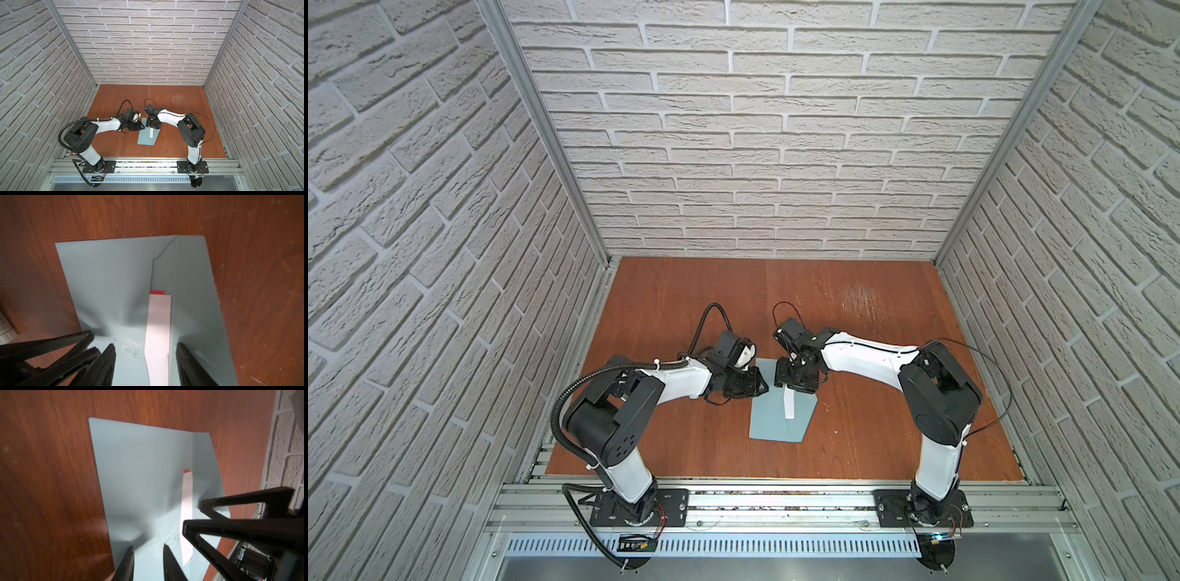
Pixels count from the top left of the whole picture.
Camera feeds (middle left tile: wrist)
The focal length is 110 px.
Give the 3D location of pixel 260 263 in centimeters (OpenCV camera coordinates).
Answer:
(7.4, -1.5, 6.8)

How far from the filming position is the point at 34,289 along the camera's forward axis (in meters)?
0.133

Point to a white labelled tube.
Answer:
(5, 330)

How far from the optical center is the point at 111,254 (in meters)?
0.091

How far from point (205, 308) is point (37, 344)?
0.155 m

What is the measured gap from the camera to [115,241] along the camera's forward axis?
86 mm

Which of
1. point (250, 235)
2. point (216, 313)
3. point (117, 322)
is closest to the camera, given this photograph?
point (250, 235)

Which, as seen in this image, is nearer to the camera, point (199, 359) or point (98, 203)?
point (98, 203)

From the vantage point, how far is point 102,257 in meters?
0.094

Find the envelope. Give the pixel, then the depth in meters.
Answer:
(107, 278), 0.100 meters

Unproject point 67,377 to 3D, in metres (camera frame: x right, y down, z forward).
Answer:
(-0.066, 0.071, 0.091)

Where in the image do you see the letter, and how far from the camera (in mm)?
[158, 327], 104 mm

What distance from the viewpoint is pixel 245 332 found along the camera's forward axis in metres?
0.086

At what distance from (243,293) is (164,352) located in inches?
3.39

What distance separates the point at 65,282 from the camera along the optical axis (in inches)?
4.55

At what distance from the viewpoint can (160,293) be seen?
9.2cm

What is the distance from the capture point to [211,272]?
7.7 cm

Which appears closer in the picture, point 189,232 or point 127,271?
point 189,232

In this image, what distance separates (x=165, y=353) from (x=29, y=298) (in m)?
0.184

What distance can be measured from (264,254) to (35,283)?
216 mm
